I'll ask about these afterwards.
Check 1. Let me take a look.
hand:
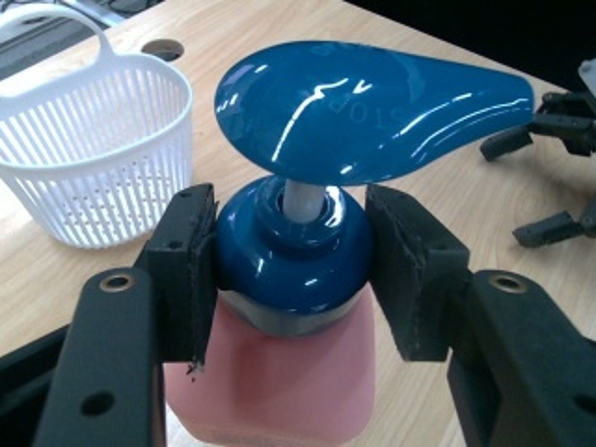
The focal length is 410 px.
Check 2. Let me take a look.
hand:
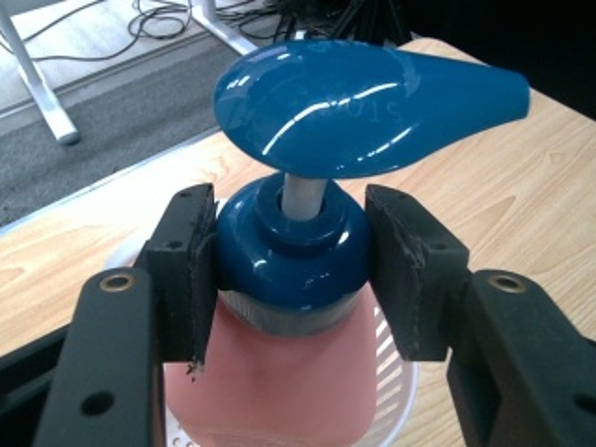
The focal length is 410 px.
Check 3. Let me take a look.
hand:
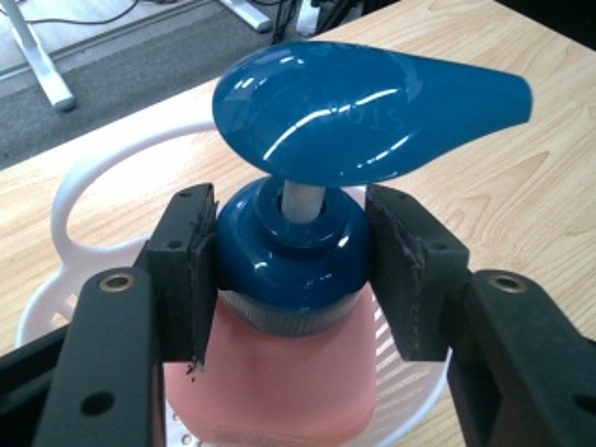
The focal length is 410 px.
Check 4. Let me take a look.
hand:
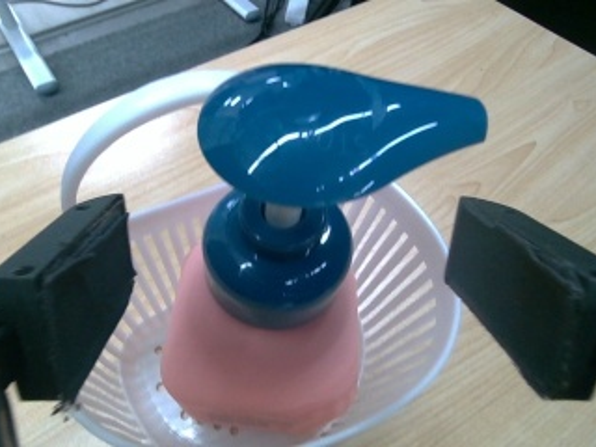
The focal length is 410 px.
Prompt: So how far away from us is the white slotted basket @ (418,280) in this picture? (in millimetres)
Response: 159mm

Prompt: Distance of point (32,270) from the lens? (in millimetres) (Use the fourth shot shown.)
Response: 64mm

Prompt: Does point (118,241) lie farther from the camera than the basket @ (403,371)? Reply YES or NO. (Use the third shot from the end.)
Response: YES

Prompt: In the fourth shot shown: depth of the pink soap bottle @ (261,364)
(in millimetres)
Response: 114mm

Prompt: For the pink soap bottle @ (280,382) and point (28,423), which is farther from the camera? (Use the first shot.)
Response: The pink soap bottle @ (280,382)

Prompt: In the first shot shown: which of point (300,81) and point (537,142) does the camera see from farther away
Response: Point (537,142)

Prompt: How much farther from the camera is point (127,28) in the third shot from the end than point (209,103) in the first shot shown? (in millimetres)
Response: 1250mm

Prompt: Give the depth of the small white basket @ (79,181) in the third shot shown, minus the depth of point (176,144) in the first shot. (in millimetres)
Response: -157mm

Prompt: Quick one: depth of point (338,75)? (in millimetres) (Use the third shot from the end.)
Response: 62mm

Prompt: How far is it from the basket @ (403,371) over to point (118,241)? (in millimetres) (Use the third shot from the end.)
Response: 229mm

